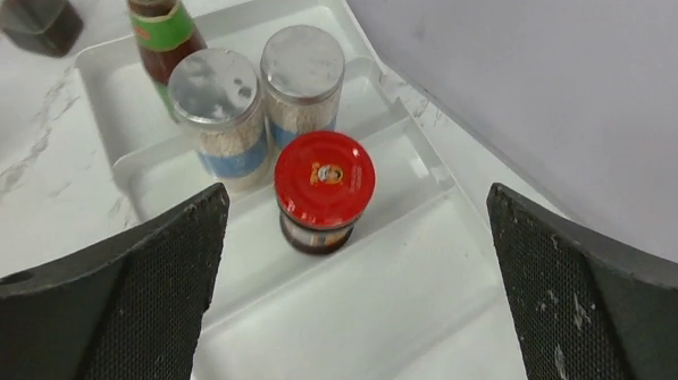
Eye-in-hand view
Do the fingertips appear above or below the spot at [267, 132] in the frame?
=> Below
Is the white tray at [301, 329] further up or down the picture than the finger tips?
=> Down
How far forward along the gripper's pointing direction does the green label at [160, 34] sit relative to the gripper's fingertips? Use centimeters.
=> 17.3cm
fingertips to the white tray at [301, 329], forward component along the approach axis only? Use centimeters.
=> 3.5cm
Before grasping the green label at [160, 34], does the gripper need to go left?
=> Yes
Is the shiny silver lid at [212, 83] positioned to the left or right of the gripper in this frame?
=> Left
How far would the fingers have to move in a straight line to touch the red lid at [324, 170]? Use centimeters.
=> 14.3cm
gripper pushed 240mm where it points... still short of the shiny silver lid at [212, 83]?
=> No
